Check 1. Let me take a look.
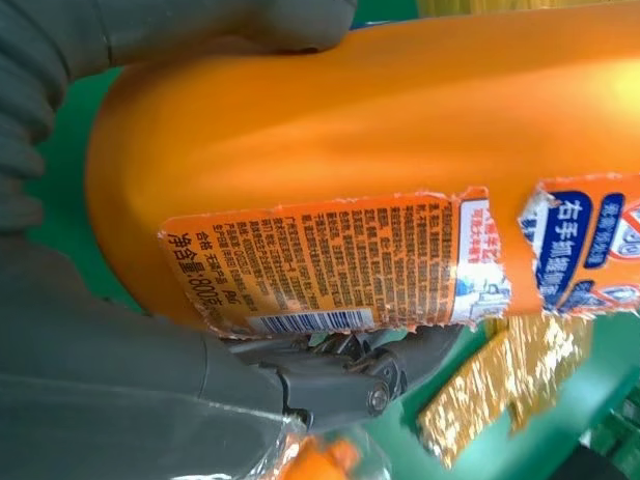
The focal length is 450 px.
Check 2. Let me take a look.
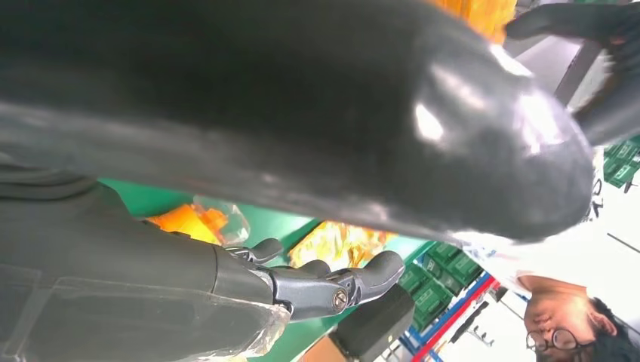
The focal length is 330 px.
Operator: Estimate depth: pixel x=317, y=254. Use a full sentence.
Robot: In this image, the depth of pixel x=317, y=254 is roughly 50.3 cm.
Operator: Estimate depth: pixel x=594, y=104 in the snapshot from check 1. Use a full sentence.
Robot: Pixel x=594, y=104 in the snapshot from check 1 is at a depth of 8.2 cm.
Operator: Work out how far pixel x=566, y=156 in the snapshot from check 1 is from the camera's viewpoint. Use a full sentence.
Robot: Seen from the camera, pixel x=566, y=156 in the snapshot from check 1 lies at a depth of 8.5 cm.
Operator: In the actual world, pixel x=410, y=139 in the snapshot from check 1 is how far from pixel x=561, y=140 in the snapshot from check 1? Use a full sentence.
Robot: The distance of pixel x=410, y=139 in the snapshot from check 1 from pixel x=561, y=140 in the snapshot from check 1 is about 2.9 cm.
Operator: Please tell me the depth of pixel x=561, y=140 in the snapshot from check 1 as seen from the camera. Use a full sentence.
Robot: From where the picture was taken, pixel x=561, y=140 in the snapshot from check 1 is about 8.4 cm away.
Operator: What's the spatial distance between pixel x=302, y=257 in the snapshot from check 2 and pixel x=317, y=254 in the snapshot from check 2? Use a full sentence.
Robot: Measured point to point, pixel x=302, y=257 in the snapshot from check 2 and pixel x=317, y=254 in the snapshot from check 2 are 3.0 cm apart.
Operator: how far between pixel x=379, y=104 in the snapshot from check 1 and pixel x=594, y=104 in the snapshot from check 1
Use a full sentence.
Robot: The direct distance between pixel x=379, y=104 in the snapshot from check 1 and pixel x=594, y=104 in the snapshot from check 1 works out to 4.1 cm.
